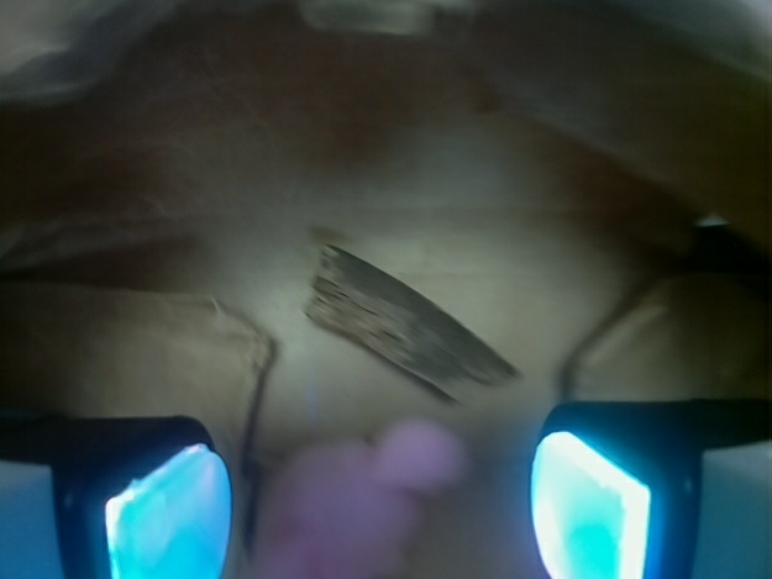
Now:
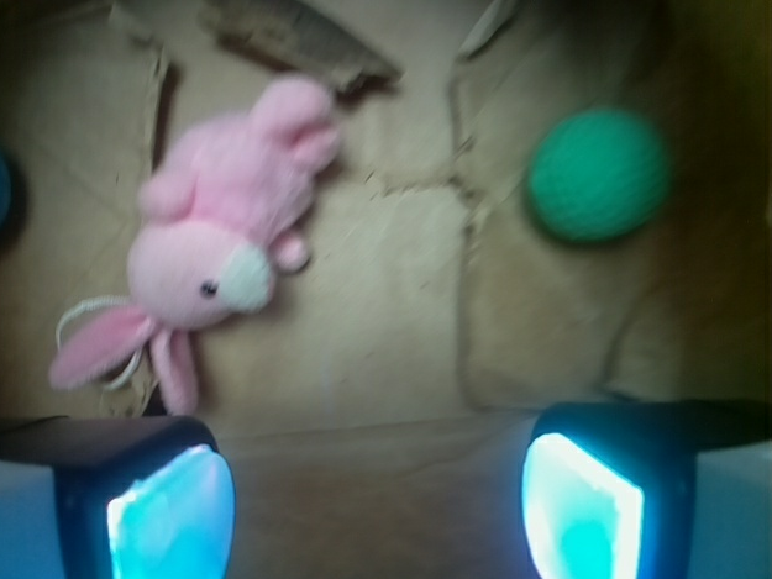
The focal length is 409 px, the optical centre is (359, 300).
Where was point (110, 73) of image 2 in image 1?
[200, 352]
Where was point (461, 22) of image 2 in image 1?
[575, 306]
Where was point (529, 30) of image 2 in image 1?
[648, 323]
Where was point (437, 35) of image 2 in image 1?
[550, 319]
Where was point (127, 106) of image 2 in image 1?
[218, 390]
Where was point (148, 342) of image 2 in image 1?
out of view
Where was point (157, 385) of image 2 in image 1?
out of view
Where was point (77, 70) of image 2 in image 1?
[160, 343]
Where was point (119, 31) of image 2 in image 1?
[213, 309]
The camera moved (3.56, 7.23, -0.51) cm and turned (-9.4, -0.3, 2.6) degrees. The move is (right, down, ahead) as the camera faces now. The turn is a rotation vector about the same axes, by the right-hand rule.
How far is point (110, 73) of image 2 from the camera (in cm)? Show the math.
Match in image 1: (200, 352)
Lens distortion: too large to triangulate
Depth ≈ 12.6 cm
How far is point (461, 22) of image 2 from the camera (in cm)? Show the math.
Match in image 1: (575, 306)
Lens distortion: too large to triangulate
Depth ≈ 13.3 cm
